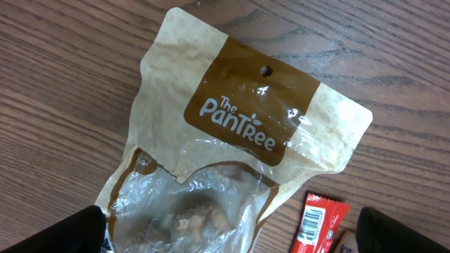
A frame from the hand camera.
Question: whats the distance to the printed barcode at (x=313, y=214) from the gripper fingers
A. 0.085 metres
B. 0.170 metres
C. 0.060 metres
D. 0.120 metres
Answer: D

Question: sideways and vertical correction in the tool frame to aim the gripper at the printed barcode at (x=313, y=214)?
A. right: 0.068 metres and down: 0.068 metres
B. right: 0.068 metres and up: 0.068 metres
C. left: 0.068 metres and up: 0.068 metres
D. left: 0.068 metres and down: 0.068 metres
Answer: A

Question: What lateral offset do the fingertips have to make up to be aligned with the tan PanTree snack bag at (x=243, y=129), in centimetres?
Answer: Right: 1.1 centimetres.

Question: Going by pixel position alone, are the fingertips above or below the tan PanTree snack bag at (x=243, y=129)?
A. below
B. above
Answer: A

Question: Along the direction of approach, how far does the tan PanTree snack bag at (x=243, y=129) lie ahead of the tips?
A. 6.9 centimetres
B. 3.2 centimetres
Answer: A

